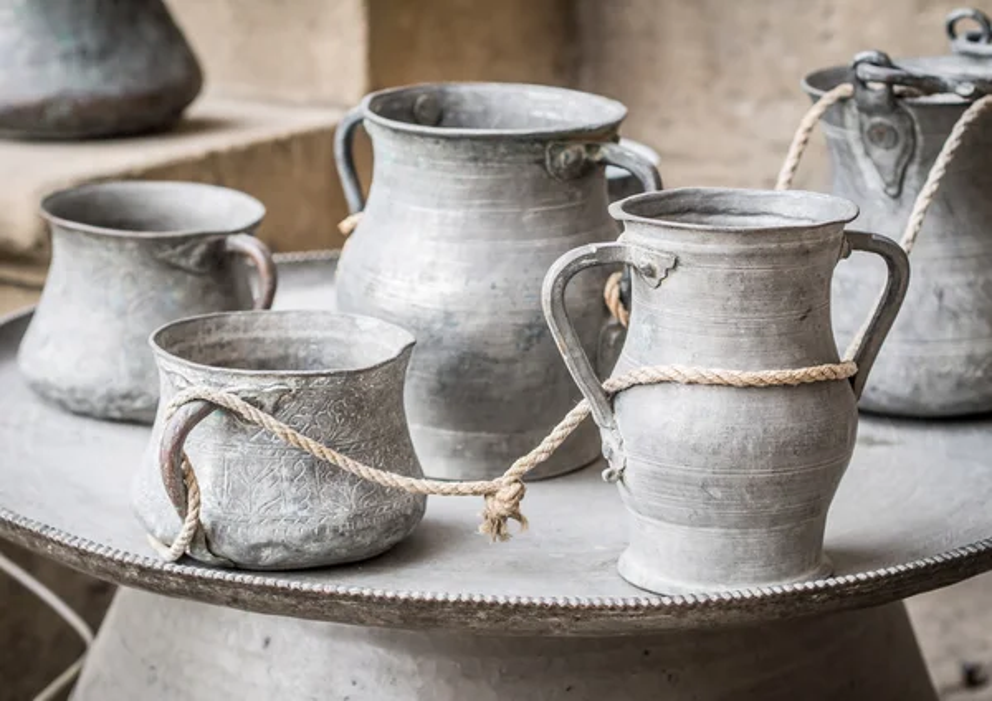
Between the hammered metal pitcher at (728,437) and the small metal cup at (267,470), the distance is 23 cm.
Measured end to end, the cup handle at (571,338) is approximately 12 cm.
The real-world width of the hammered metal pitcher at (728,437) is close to 20 cm.
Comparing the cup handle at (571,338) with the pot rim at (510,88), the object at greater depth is the pot rim.
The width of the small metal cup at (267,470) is 14 cm.
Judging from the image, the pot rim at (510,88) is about 15 cm long.
